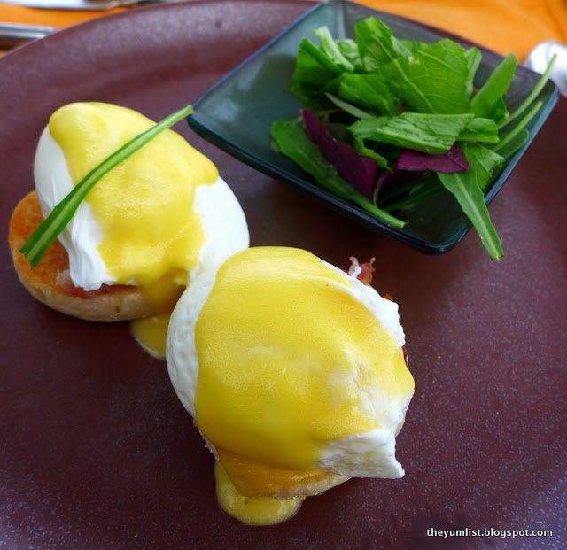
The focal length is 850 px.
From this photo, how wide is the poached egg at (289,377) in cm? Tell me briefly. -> 8.3 centimetres or so.
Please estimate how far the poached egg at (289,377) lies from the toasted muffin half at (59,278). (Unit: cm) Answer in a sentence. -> I'd say 11.5 centimetres.
